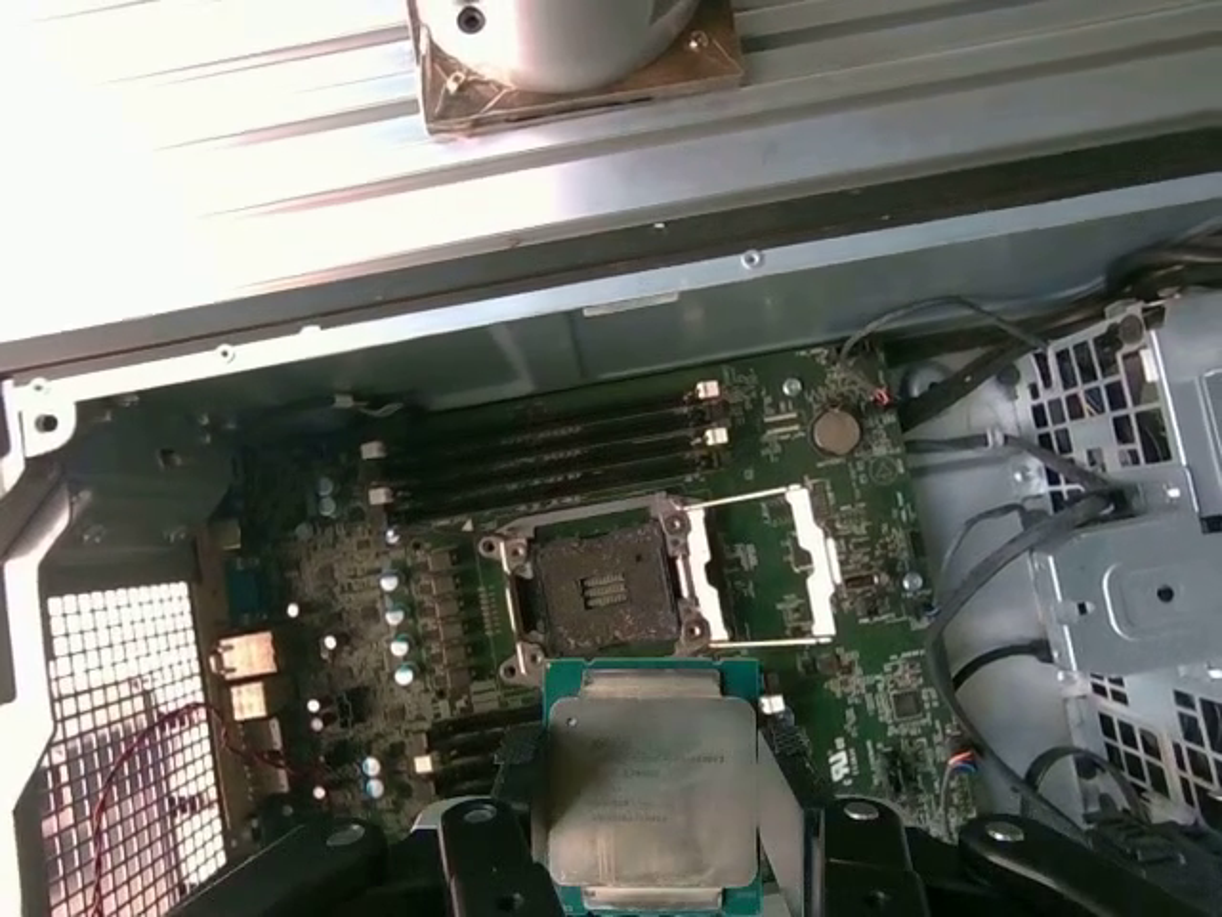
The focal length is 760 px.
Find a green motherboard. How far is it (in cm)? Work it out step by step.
Position in the image: (707, 511)
Endpoints: (291, 660), (926, 584)
Apparent size = sqrt((926 - 291)^2 + (660 - 584)^2) = 640 px
Actual size: about 28.1 cm
Depth = focal length * actual size / apparent size = 760 * 28.1 / 640 = 33.4 cm
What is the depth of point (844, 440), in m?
0.333
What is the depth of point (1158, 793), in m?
0.300
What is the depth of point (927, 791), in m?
0.327
